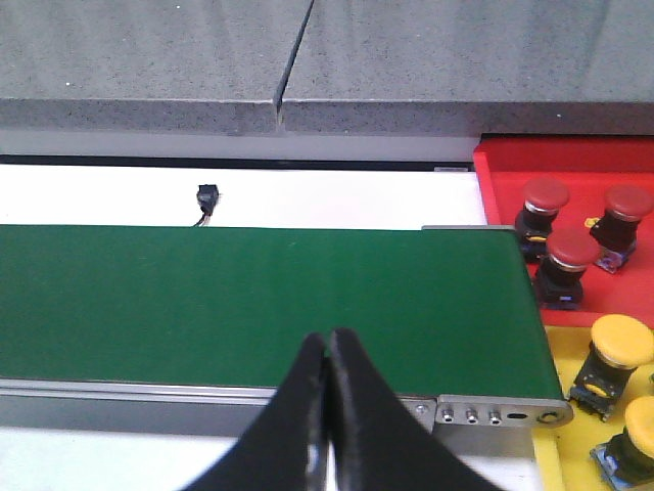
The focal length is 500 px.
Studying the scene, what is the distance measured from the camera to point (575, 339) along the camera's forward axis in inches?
15.46

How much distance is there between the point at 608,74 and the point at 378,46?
25.6 centimetres

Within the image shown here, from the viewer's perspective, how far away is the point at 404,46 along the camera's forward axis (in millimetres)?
617

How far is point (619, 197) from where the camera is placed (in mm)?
422

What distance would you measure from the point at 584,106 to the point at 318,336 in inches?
19.51

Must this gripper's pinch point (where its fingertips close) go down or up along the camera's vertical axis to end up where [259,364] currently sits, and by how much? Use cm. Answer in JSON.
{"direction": "down", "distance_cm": 5.5}

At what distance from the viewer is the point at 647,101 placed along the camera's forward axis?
0.494m

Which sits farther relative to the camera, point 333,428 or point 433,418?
point 433,418

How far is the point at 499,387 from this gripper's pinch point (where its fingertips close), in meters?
0.232

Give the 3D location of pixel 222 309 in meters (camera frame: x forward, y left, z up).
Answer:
(0.370, 0.075, -0.056)

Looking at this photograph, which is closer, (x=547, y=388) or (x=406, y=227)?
(x=547, y=388)

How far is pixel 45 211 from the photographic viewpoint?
575 millimetres

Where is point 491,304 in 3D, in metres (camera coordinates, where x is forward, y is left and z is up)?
(0.359, -0.119, -0.050)

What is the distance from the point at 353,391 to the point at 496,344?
27.7 cm

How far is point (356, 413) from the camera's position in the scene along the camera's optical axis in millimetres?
79

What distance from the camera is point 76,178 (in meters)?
0.615

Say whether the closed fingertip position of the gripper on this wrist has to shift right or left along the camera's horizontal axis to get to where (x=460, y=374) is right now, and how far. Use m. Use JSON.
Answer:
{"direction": "right", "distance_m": 0.084}

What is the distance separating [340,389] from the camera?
0.087m

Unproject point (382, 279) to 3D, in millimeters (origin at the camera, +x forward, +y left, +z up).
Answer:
(381, -45, -35)

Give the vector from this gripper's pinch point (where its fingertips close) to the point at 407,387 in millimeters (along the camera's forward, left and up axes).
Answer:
(201, -49, -64)

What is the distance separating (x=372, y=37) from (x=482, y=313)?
42.2cm

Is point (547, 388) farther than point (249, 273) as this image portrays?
No

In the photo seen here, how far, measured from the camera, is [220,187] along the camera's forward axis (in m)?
0.588

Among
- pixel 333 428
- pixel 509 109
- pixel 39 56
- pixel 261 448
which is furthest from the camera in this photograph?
pixel 39 56

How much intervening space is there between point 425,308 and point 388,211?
199mm

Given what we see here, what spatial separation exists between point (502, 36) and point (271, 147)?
31.5cm

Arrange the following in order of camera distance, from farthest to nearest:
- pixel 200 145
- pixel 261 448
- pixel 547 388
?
pixel 200 145
pixel 547 388
pixel 261 448
